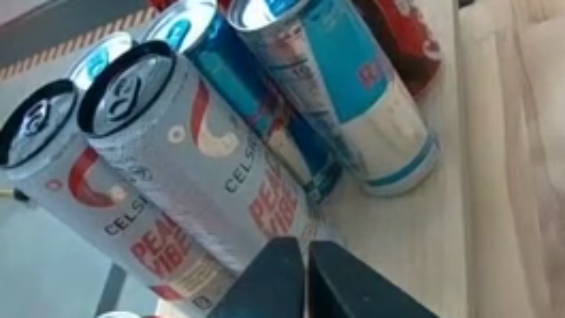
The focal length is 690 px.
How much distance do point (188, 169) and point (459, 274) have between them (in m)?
0.14

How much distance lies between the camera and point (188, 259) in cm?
36.0

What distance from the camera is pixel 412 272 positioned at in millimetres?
352

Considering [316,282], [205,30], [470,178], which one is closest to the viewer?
[316,282]

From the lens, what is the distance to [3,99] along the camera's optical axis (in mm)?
3113

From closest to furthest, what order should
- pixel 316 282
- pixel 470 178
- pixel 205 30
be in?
pixel 316 282 → pixel 205 30 → pixel 470 178

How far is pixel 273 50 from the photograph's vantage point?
321 mm

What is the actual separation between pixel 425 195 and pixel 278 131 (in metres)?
0.09

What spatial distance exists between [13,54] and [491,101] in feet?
10.91

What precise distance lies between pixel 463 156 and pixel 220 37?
0.15 metres

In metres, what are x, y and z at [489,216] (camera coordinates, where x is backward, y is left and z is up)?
(-0.402, -0.117, -0.033)

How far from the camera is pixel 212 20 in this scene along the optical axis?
1.113ft

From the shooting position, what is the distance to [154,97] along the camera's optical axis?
0.28 metres

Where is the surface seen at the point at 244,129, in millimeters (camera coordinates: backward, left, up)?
(-318, 18, 14)

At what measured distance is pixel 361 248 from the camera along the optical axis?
37.9 centimetres

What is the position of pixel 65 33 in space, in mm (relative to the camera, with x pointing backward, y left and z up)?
(-3177, 1024, 592)

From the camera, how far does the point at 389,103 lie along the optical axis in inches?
13.90

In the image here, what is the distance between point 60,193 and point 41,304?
189.4 centimetres

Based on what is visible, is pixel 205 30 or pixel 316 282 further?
pixel 205 30

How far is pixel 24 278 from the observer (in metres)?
2.19

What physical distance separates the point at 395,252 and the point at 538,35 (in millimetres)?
200

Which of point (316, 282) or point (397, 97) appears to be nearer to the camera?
point (316, 282)
